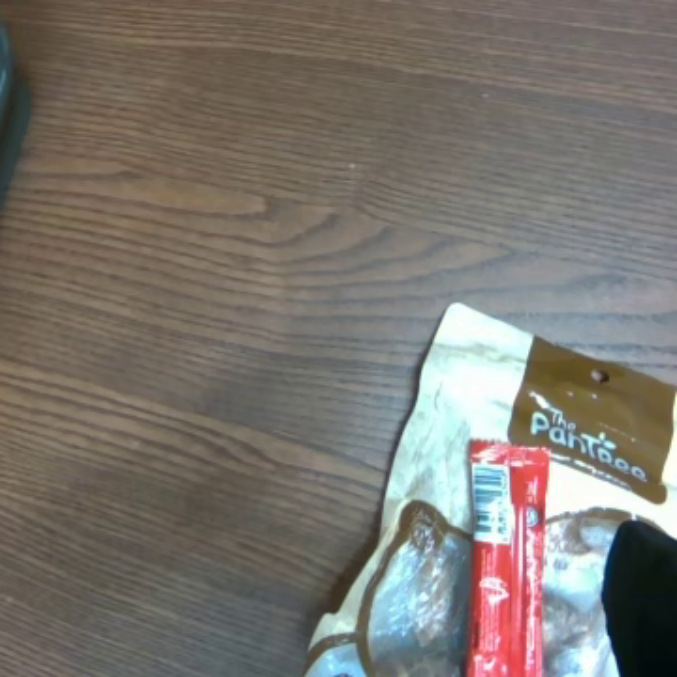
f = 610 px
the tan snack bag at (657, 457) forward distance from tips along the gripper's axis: 15 cm
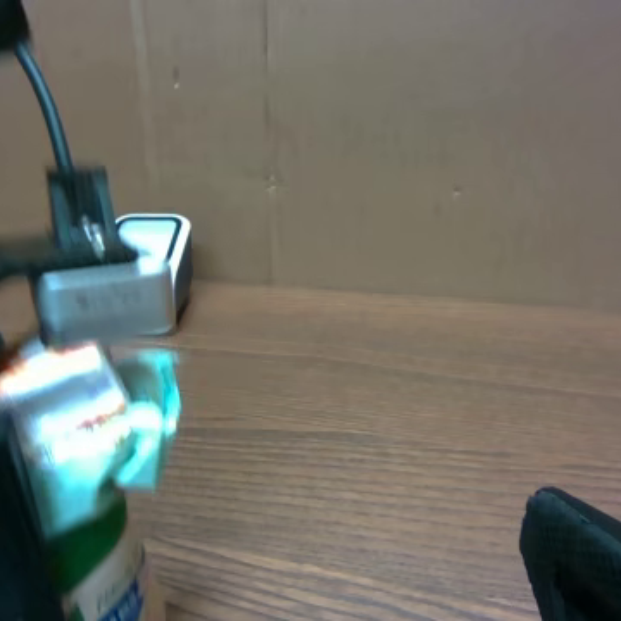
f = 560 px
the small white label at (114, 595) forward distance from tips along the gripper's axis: 7 cm
